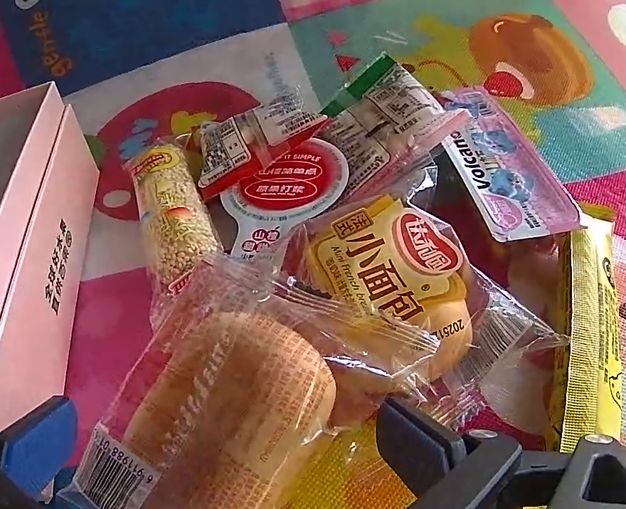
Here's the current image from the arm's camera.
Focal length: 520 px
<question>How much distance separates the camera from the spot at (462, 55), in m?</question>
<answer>Approx. 0.31 meters</answer>
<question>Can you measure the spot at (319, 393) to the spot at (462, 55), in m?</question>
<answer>Approx. 0.26 meters</answer>
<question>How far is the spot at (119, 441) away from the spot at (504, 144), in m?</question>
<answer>Approx. 0.21 meters</answer>
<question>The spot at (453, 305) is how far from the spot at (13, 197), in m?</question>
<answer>Approx. 0.17 meters</answer>
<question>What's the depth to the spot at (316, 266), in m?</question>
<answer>Approx. 0.18 meters</answer>
